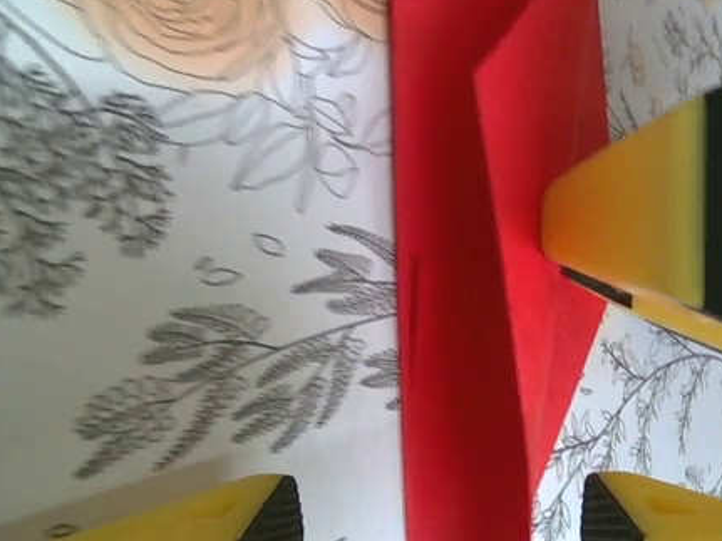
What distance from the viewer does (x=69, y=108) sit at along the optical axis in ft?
0.299

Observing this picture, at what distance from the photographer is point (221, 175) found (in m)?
0.105

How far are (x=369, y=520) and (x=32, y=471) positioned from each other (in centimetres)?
5.8

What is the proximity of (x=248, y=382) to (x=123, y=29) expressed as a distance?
5.5 centimetres

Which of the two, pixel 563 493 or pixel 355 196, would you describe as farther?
pixel 563 493

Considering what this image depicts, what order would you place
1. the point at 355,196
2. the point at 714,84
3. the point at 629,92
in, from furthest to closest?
the point at 714,84, the point at 629,92, the point at 355,196

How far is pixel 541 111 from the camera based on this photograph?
13.7 centimetres

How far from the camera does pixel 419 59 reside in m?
0.135

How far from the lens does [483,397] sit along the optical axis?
0.443 ft

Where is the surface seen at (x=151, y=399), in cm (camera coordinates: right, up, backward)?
(-2.9, -1.8, -9.5)

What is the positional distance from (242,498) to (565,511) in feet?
0.350

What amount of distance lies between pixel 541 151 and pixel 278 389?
0.074 metres

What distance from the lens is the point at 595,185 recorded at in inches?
4.71

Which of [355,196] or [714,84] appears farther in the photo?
[714,84]

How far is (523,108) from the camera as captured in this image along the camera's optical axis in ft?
0.428

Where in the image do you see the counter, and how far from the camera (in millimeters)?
[89,362], 90 millimeters

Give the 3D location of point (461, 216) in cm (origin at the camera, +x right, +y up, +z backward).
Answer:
(2.2, 1.1, -13.9)

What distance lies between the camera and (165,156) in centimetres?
9.9
